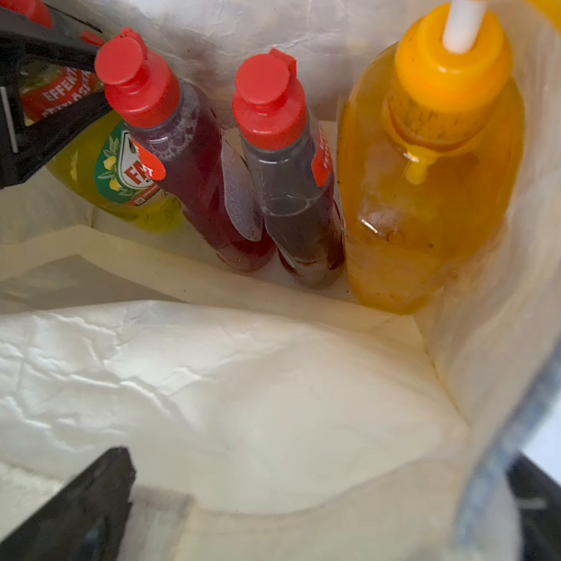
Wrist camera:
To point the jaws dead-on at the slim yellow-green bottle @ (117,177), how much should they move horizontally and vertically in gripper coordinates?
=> left: 12.4 centimeters, up: 2.6 centimeters
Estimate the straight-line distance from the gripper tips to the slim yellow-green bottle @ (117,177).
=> 21.3 centimeters
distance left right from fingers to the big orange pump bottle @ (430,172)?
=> right: 4.4 centimeters
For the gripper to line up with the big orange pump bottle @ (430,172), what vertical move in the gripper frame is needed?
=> up: 5.3 centimeters
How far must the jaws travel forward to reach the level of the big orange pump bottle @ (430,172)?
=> 7.7 centimeters
